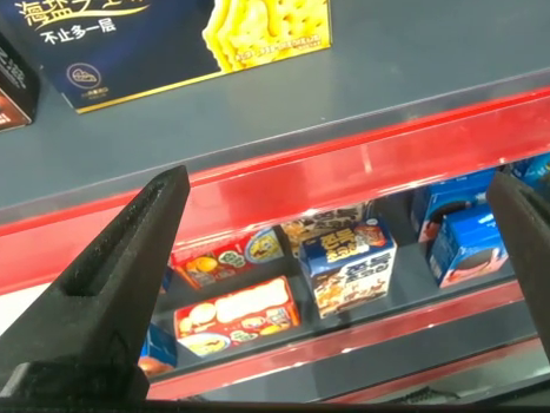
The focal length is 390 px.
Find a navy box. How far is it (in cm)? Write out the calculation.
Pixel: (154, 35)
Edge pixels: (26, 50), (319, 50)
Size in pixels = 319 - 26 = 293 px
Physical size ~ 15.1 cm
Depth = focal length * physical size / size in pixels = 390 * 15.1 / 293 = 20.1 cm
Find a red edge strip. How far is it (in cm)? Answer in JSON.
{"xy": [283, 201], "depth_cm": 21.1}
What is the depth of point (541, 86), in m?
0.209
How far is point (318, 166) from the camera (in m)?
0.203
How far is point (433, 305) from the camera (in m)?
0.548
